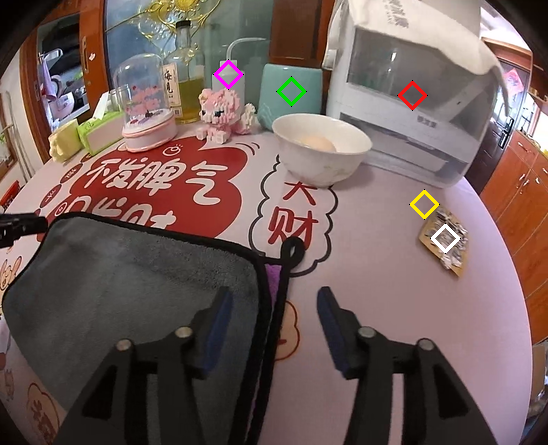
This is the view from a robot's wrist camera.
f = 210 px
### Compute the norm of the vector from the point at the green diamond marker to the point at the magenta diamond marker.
0.125 metres

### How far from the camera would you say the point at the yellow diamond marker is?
Close to 0.249 metres.

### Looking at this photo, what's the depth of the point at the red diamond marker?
About 0.198 metres.

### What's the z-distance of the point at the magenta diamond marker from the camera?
It's roughly 0.308 metres from the lens.

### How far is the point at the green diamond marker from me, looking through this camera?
Roughly 0.289 metres.

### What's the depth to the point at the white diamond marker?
Somewhere near 0.197 metres.

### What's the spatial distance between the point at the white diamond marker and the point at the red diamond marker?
My estimate is 0.191 metres.

